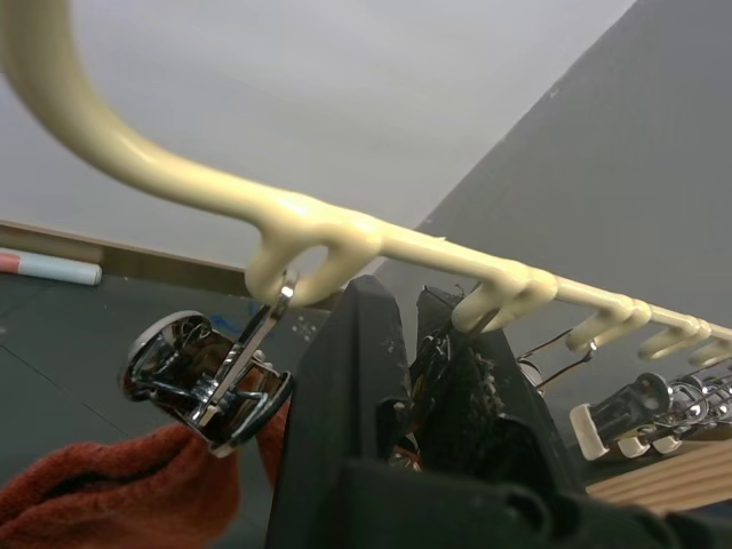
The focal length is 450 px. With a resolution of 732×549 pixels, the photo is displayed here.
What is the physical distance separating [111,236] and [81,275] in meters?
0.09

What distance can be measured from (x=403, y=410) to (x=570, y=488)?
0.03 meters

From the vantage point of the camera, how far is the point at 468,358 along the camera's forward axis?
0.243ft

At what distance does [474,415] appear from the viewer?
6.8 cm

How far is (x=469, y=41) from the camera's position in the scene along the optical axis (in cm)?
53.6

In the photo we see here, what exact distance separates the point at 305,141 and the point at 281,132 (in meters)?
0.04

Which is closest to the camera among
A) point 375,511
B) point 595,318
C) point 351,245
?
point 375,511

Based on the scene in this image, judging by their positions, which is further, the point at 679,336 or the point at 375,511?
the point at 679,336

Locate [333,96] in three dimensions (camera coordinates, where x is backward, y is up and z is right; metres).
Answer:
(-0.551, 0.220, -0.042)

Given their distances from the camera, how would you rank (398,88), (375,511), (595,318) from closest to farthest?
(375,511)
(595,318)
(398,88)

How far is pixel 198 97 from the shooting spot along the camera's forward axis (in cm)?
51.5

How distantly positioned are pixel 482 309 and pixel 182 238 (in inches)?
27.51

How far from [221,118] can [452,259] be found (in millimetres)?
538

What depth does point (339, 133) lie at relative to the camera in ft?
1.98

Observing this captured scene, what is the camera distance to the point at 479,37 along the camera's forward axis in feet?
1.76

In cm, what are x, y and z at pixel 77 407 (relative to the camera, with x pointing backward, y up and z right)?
(-59.2, -17.4, -38.6)

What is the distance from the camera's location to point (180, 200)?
0.223ft

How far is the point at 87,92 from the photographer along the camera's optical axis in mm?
60

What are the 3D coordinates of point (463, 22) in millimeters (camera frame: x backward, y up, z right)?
(-511, 291, 110)

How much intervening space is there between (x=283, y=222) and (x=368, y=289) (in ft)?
0.07

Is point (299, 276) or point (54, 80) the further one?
point (299, 276)

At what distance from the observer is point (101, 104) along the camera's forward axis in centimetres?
6.3

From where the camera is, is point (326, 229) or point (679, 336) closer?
point (326, 229)
